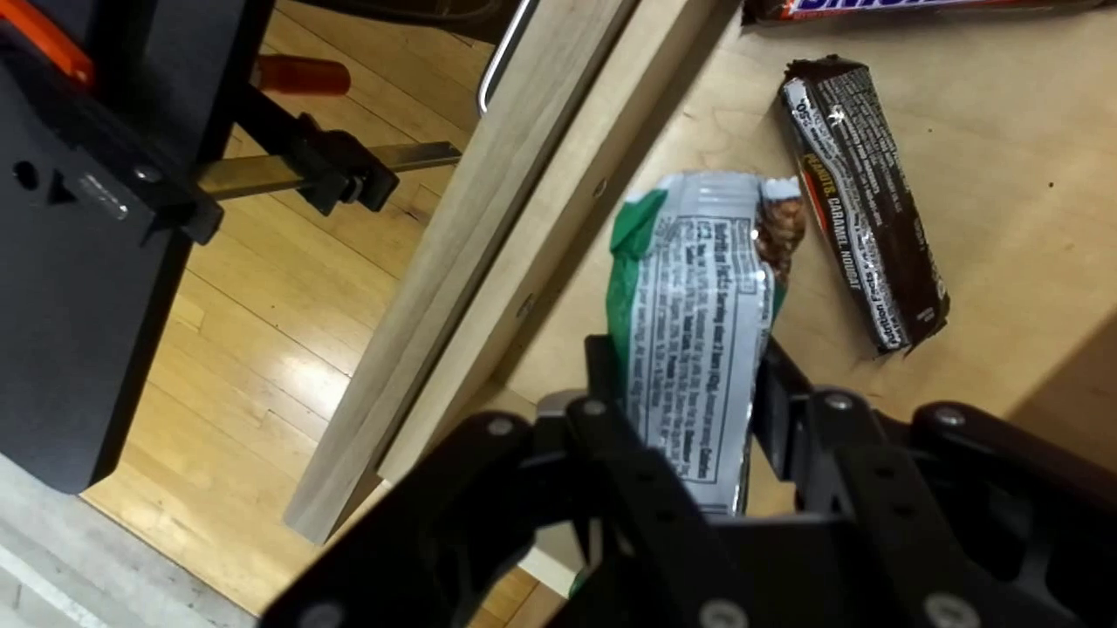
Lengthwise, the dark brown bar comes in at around 120 millimeters.
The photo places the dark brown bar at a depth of 242 millimeters.
